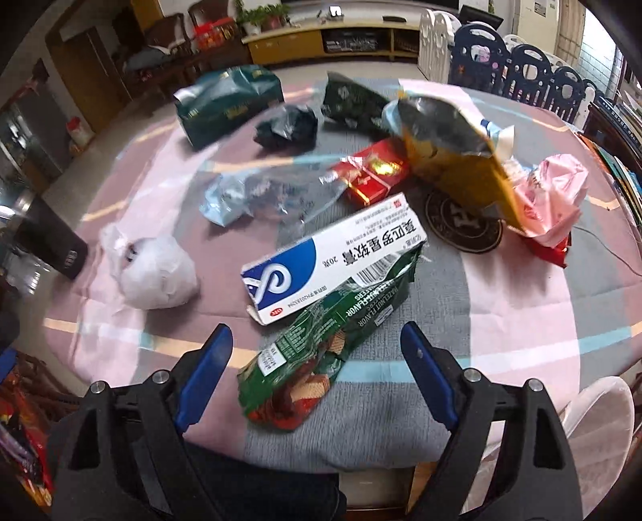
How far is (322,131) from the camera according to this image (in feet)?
0.928

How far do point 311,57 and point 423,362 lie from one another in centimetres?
230.1

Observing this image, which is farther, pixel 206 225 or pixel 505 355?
pixel 206 225

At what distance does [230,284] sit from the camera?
0.194 meters

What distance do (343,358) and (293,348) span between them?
38 mm

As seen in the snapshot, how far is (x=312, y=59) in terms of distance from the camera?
1724 millimetres

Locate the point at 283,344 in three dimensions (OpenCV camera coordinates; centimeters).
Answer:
(-2.0, 4.9, 13.6)

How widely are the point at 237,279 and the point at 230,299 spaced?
0.018 metres

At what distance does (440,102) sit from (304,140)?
0.162 meters

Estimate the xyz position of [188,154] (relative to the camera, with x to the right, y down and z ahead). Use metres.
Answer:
(-0.192, -0.158, 0.307)

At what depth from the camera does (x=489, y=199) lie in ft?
0.481

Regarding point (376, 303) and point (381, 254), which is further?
point (381, 254)

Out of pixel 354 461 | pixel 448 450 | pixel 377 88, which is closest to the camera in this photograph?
pixel 448 450

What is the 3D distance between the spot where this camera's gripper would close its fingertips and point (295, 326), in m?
0.020

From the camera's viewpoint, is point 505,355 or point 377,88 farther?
point 377,88

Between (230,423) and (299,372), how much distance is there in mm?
75

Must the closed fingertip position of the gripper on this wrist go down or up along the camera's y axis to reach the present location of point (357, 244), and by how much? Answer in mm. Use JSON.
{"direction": "up", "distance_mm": 47}

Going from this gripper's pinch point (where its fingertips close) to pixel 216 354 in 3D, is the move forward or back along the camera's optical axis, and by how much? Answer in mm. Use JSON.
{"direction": "back", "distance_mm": 40}

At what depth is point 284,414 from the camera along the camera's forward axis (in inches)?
4.64

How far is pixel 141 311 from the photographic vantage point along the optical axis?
19.2 centimetres

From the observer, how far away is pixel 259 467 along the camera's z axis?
0.398ft

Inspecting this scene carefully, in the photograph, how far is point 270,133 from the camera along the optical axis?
0.829ft

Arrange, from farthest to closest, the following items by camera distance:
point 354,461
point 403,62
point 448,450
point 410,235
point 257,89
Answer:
point 403,62 → point 257,89 → point 410,235 → point 354,461 → point 448,450

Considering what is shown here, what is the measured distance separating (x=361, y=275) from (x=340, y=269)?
1.6 centimetres

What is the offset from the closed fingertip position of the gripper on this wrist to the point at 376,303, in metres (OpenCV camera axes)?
(0.035, -0.010, 0.018)

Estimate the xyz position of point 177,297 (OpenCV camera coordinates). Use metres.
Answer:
(-0.109, 0.029, 0.168)

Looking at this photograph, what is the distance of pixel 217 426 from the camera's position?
136 mm
